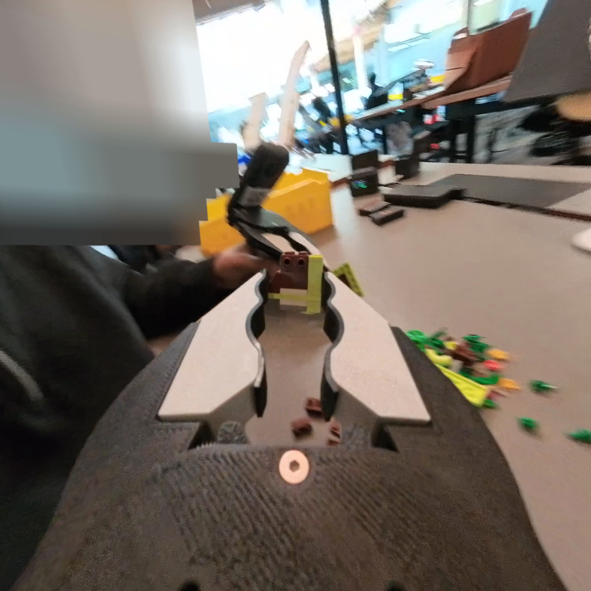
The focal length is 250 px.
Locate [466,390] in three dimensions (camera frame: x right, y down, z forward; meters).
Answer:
(0.120, 0.067, 0.174)

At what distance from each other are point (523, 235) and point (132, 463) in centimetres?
43.1

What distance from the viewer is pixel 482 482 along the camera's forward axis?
0.05m

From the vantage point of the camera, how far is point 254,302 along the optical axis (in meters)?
0.10

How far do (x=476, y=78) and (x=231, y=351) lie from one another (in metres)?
2.45

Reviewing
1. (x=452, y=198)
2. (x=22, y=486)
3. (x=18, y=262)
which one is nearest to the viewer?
(x=22, y=486)

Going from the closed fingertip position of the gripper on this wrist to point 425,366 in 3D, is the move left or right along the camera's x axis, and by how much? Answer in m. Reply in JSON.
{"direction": "right", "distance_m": 0.040}

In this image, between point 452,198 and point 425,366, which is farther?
point 452,198

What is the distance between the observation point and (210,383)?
71 millimetres

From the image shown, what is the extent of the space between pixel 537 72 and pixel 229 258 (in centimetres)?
40.8

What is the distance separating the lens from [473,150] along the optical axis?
2.04 m

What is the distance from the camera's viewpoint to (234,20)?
14.751 ft

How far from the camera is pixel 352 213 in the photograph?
1.842 feet

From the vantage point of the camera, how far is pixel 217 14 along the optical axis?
4430 mm

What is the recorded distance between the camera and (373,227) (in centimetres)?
46.7

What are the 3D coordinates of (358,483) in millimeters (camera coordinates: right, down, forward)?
(12, 36, 48)

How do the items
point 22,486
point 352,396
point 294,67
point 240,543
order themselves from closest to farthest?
point 240,543 < point 352,396 < point 22,486 < point 294,67

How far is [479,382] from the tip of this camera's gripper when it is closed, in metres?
0.16

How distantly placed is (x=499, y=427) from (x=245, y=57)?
21.715 feet

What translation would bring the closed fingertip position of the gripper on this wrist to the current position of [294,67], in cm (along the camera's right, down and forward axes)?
(-0.4, -104.7, 100.4)

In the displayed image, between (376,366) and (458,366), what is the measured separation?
0.16 metres

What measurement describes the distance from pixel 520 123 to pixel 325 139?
10.854ft

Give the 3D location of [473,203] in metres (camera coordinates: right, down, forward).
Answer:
(0.306, -0.158, 0.426)

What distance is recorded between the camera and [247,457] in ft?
0.17

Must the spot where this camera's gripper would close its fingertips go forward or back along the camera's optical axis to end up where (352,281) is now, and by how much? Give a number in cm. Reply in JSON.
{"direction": "forward", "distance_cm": 12.3}

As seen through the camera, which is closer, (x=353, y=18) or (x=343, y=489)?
(x=343, y=489)

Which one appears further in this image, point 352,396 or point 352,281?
point 352,281
